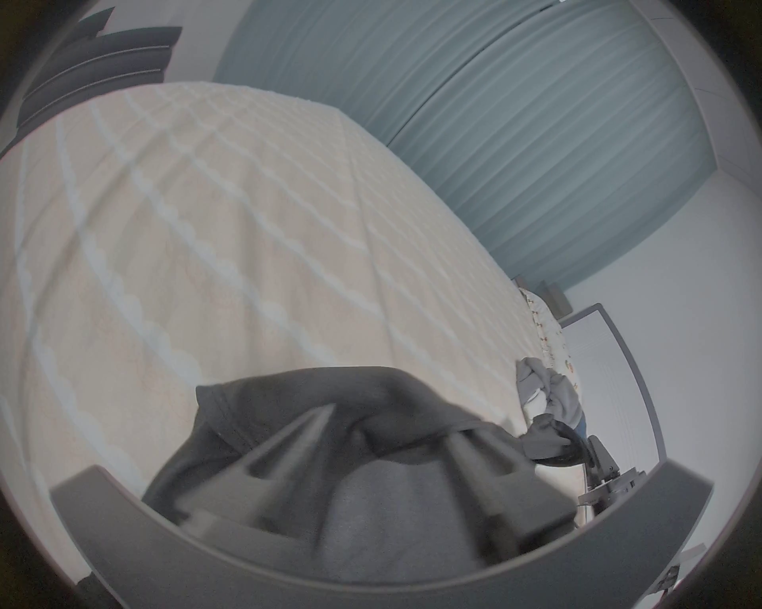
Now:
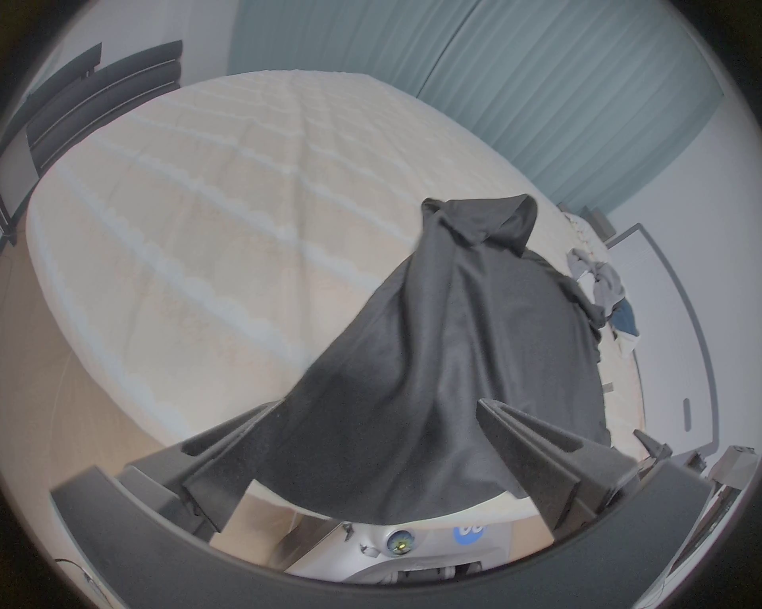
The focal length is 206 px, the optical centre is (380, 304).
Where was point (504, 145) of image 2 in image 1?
[469, 211]
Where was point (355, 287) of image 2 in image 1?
out of view
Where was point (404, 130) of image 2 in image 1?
[309, 186]
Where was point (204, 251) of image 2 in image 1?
out of view
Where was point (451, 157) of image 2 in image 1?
[373, 234]
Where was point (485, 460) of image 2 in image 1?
out of view
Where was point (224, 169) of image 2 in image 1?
out of view
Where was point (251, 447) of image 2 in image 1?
on the gripper
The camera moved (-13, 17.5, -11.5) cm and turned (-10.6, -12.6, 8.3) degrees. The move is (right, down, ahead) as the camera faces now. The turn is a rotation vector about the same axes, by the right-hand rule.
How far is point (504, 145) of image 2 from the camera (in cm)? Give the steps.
Same point in image 1: (469, 211)
Lens distortion: too large to triangulate
Depth ≈ 104.0 cm
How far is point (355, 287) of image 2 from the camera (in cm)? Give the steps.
Same point in image 1: out of view, so can't triangulate
Depth ≈ 15.7 cm
